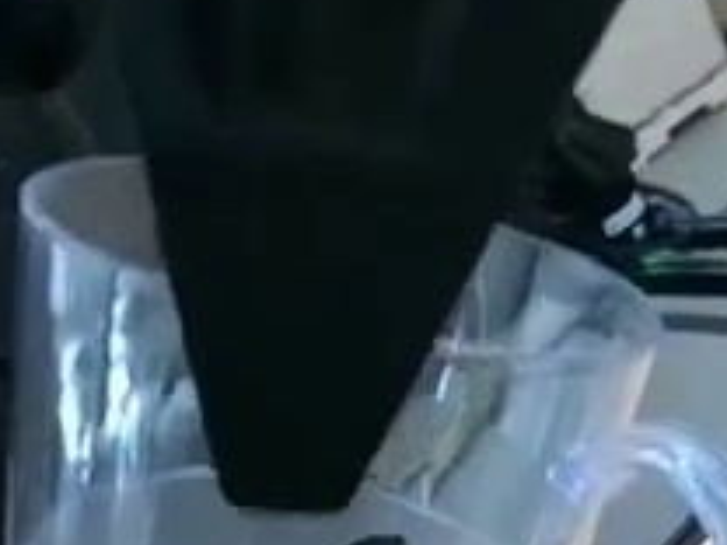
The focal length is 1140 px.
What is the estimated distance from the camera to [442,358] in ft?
0.333

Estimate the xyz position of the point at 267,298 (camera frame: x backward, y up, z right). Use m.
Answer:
(-0.096, -0.002, -0.007)

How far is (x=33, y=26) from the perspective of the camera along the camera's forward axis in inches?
22.35

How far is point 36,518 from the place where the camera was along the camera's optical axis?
13.0 centimetres

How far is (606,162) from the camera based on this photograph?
29.99 inches

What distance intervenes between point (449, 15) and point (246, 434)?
41 millimetres

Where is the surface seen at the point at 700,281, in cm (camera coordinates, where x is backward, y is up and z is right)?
(-72.4, -0.5, 22.2)

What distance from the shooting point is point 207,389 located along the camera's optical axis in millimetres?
101

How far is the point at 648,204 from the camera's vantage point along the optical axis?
779 millimetres

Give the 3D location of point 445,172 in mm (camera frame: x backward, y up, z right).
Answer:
(-89, 8, 7)

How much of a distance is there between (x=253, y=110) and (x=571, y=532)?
56 mm

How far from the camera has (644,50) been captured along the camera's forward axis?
3.443 m

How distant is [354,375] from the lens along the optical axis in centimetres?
9.8

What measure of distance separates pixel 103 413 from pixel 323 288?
0.120 feet

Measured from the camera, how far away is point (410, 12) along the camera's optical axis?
8.5 cm
